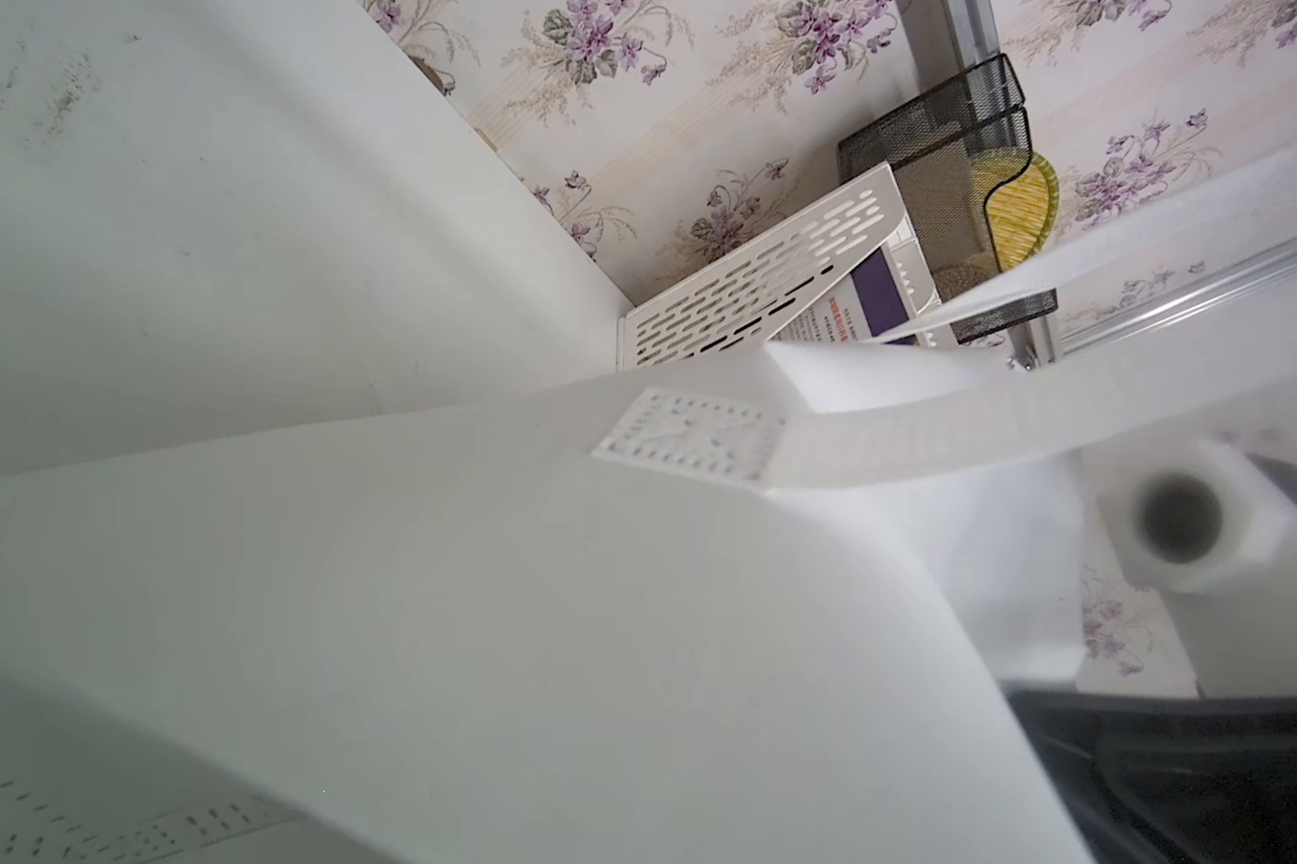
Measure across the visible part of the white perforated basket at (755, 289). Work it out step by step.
Physical size: about 28.5 cm
Edge pixels: (618, 340), (914, 233)
Size in the image = sqrt((914 - 618)^2 + (340 - 233)^2) = 315 px
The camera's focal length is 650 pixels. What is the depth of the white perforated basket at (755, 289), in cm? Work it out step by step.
Distance from the camera = focal length * physical size / size in the image = 650 * 28.5 / 315 = 58.8 cm
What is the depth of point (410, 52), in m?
0.521
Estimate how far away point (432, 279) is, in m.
0.418
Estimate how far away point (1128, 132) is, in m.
0.666
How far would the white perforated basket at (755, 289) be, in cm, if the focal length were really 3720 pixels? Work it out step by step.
Distance from the camera = focal length * physical size / size in the image = 3720 * 28.5 / 315 = 336.6 cm
